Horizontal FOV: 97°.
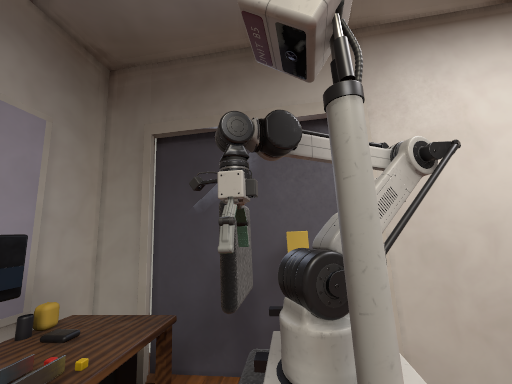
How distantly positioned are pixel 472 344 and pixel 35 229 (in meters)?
3.149

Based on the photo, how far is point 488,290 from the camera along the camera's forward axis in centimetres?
160.4

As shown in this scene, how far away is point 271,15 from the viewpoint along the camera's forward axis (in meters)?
0.327

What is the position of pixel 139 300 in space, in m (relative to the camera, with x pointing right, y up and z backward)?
(-1.006, -0.937, -1.954)

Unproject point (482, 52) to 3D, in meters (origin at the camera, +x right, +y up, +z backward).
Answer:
(1.887, 1.162, -1.885)

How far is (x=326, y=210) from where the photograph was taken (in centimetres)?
198.2

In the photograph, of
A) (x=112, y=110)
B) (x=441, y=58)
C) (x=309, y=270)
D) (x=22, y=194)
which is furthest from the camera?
(x=112, y=110)

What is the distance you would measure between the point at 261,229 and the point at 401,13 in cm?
225.3

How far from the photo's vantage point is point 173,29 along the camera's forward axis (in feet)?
6.605

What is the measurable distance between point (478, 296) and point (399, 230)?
1826mm

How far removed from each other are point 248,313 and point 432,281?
1443 mm

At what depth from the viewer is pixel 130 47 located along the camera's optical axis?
7.149 ft

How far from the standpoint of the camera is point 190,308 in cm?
202.3

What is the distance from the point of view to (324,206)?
1991 mm

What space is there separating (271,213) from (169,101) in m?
1.517

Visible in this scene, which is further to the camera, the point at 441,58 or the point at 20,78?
the point at 441,58

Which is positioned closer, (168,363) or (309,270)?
(309,270)

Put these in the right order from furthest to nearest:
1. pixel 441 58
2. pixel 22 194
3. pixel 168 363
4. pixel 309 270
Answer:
1. pixel 441 58
2. pixel 22 194
3. pixel 168 363
4. pixel 309 270

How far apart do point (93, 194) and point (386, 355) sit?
8.308 feet

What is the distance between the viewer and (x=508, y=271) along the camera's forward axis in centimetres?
160.4

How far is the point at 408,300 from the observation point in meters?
1.669

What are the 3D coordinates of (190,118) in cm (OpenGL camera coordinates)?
(-63.0, 70.7, -217.6)

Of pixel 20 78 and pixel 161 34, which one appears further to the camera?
pixel 161 34
